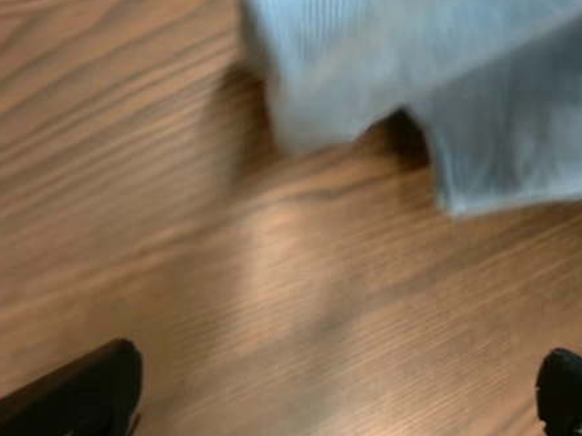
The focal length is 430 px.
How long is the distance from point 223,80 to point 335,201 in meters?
0.087

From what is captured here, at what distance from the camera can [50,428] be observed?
0.073m

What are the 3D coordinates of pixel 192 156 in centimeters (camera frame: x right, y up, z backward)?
(-4.9, 3.1, -22.4)

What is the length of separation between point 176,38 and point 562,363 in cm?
22.2

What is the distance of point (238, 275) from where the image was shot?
224 millimetres

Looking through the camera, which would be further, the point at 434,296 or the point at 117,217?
the point at 434,296

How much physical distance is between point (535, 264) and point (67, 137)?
0.881 feet

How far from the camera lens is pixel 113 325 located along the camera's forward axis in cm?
21.4

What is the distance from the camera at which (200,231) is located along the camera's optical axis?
0.728ft

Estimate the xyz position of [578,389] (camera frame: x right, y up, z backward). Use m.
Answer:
(0.054, -0.033, -0.074)

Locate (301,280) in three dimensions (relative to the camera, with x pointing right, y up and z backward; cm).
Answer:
(0.6, -3.3, -22.8)

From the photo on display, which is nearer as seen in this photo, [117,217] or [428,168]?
[117,217]

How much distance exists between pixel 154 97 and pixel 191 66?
0.025 meters

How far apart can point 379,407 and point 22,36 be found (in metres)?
0.258

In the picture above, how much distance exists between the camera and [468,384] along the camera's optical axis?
9.38 inches

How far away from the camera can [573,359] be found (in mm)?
79

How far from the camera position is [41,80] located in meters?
0.216

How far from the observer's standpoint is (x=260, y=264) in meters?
0.225

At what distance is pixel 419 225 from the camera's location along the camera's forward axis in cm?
24.0

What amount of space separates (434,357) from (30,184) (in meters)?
0.224

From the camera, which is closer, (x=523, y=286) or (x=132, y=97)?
(x=132, y=97)
